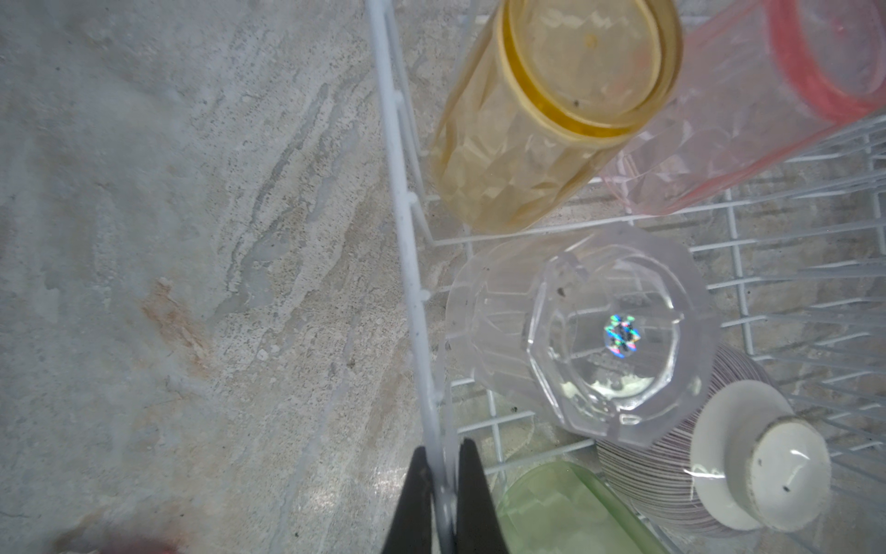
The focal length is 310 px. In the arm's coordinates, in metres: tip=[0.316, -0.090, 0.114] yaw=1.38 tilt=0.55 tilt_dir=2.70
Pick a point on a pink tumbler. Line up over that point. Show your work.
Pink tumbler: at (782, 75)
Spot straight below the gripper: (408, 382)
Offset right in the image ≈ 0.127 m
Offset up in the image ≈ 0.121 m
Image right, in the arm's axes = (cos(yaw), sin(yaw)) = (cos(1.38), sin(1.38)) = (0.190, 0.982)
Image up, in the arm's axes = (-sin(yaw), cos(yaw)) = (-0.982, 0.190)
Move = offset right × image right + offset up × image up = 0.127 × (0.190, 0.982) + 0.121 × (-0.982, 0.190) = (-0.095, 0.148) m
New position = tip + move = (0.316, -0.090) + (-0.095, 0.148) = (0.221, 0.058) m
Distance to move = √((-0.095)² + 0.148²) = 0.176 m
Lined up before the move (within 0.02 m)? 0.176 ≥ 0.02, so no
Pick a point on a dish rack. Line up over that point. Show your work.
Dish rack: at (786, 241)
Spot straight below the gripper: (408, 382)
Offset right in the image ≈ 0.311 m
Offset up in the image ≈ 0.093 m
Image right, in the arm's axes = (cos(yaw), sin(yaw)) = (cos(1.38), sin(1.38)) = (0.190, 0.982)
Image up, in the arm's axes = (-sin(yaw), cos(yaw)) = (-0.982, 0.190)
Move = offset right × image right + offset up × image up = 0.311 × (0.190, 0.982) + 0.093 × (-0.982, 0.190) = (-0.032, 0.323) m
New position = tip + move = (0.316, -0.090) + (-0.032, 0.323) = (0.284, 0.233) m
Distance to move = √((-0.032)² + 0.323²) = 0.325 m
Lined up before the move (within 0.02 m)? 0.325 ≥ 0.02, so no
